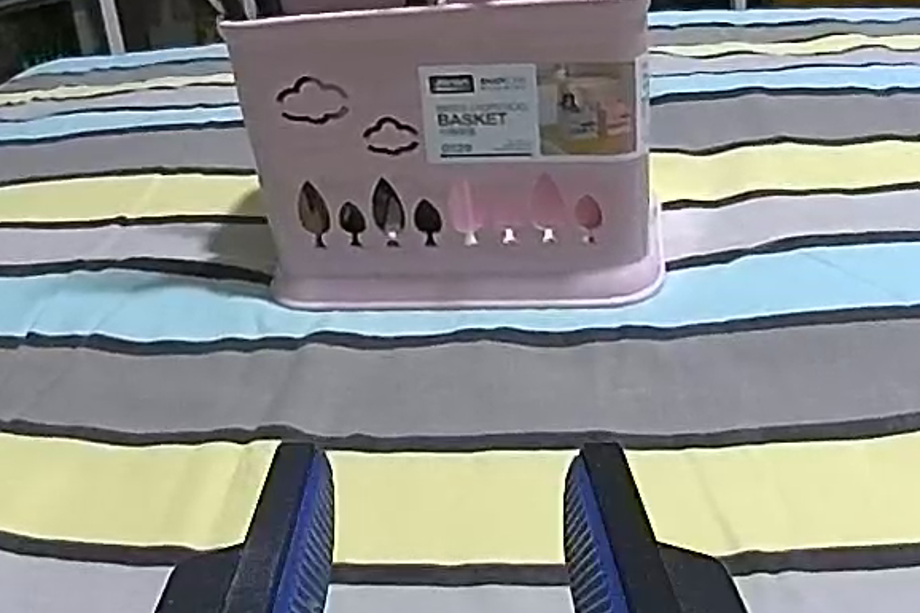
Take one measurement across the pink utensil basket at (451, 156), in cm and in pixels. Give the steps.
Physical span ≈ 13.8 cm
Edges: (240, 102), (646, 84)
Apparent span = √((646 − 240)² + (102 − 84)²) = 406 px
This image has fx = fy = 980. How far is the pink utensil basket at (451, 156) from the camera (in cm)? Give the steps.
Distance from the camera = focal length × physical span / apparent span = 980 × 13.8 / 406 = 33.3 cm
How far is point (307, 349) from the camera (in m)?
0.33
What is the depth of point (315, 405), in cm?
30.4
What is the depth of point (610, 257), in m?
0.34
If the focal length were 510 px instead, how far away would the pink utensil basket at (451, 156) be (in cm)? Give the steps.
Distance from the camera = focal length × physical span / apparent span = 510 × 13.8 / 406 = 17.3 cm
